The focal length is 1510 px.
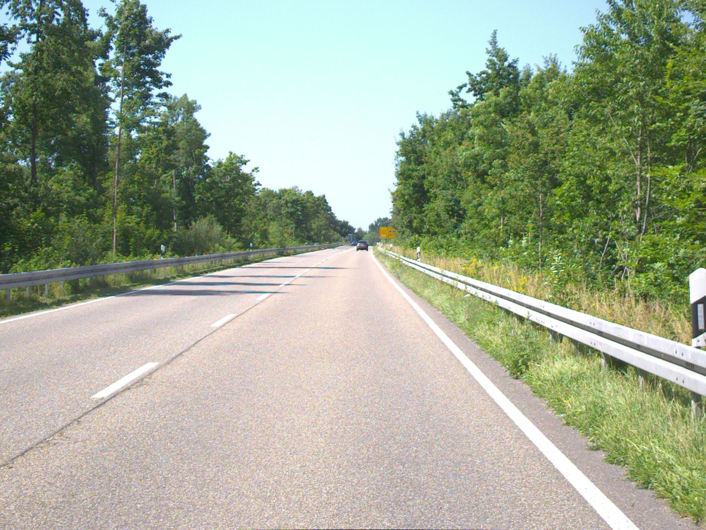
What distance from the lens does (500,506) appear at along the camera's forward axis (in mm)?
8649

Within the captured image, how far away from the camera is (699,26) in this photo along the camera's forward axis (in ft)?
92.6

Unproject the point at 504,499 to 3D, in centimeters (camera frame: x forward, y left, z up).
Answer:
(893, -90, -137)

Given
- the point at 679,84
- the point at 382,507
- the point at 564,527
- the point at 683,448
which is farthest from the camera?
the point at 679,84

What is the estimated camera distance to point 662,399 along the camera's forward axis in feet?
37.3

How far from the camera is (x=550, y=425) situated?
12.6 m

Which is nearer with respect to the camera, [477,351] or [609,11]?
[477,351]

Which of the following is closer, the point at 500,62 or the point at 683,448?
the point at 683,448

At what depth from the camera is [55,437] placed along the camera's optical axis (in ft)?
37.8

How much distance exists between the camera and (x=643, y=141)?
32592 millimetres

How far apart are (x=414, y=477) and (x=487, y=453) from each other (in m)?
1.14

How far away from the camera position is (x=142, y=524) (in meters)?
8.20

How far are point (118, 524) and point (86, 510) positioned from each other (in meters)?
0.46

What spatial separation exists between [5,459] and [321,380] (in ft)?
20.4

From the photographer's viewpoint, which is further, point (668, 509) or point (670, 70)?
point (670, 70)

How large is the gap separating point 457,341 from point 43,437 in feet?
38.7

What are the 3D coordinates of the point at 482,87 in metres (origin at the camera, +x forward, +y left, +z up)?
(68.11, -5.81, 7.94)

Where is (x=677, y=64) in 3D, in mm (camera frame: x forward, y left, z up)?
(30912, -6632, 4068)

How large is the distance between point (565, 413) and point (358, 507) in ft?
16.6

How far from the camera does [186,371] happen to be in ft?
56.5

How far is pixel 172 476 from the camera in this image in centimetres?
982

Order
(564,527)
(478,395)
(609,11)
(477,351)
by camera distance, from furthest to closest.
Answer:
(609,11) → (477,351) → (478,395) → (564,527)

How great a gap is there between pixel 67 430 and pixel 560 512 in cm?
475
